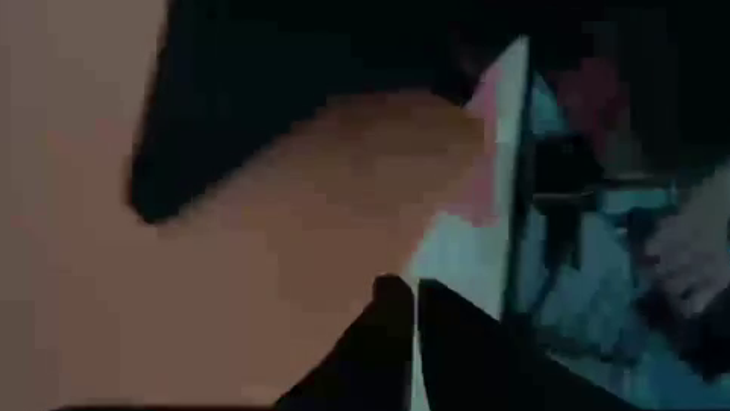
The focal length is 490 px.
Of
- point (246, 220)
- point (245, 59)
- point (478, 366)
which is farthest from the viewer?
point (246, 220)

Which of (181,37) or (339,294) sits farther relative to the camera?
(339,294)

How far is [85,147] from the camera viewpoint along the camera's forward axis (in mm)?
134

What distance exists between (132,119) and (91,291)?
0.165 feet

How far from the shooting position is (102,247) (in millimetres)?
136

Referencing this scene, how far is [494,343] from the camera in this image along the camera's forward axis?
72 millimetres

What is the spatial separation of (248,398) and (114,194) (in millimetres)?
82

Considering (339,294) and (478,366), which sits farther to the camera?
(339,294)

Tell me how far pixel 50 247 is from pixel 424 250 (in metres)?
0.174

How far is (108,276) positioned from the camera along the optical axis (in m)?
0.136

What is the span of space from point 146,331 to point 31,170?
5.4 cm

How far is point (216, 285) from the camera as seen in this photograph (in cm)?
16.1

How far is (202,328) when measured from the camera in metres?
0.157

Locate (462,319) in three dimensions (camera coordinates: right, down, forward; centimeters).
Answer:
(1.6, 1.9, 8.2)

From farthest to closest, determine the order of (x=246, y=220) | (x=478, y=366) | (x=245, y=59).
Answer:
(x=246, y=220)
(x=245, y=59)
(x=478, y=366)

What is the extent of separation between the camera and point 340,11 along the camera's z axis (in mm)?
114

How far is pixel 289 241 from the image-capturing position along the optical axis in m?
0.185

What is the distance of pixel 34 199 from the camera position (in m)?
0.124

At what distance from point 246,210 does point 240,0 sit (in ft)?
0.247

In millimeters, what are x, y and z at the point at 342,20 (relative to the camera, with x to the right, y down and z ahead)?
(-5, -43, 116)

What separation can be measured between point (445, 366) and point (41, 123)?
117mm

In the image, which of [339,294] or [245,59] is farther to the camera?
[339,294]

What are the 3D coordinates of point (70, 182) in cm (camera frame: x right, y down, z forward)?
(-7.8, -0.6, 13.0)
